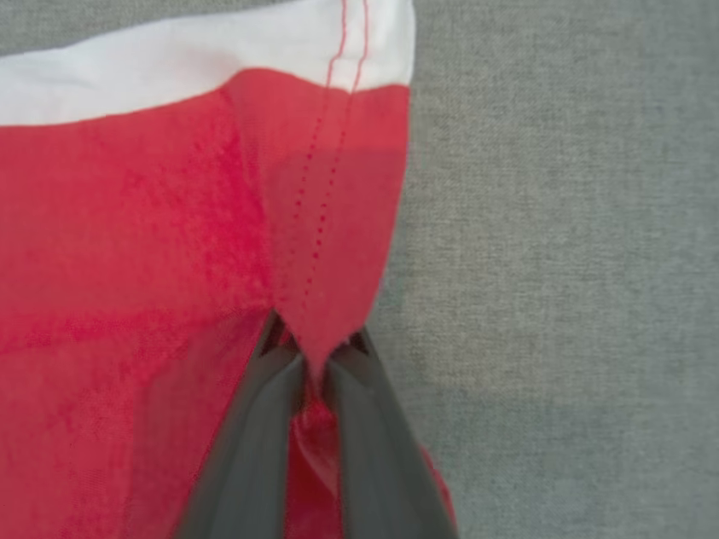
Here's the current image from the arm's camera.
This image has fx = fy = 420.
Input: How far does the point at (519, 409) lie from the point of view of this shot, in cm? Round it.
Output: Approximately 14 centimeters.
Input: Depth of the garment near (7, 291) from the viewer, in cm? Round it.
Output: Approximately 11 centimeters.
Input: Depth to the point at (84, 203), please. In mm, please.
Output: Approximately 115 millimeters.
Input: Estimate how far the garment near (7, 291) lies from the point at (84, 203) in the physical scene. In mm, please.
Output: Approximately 35 millimeters.
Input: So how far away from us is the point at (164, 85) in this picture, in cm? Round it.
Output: Approximately 12 centimeters.
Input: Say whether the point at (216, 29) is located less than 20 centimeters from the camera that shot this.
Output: Yes.
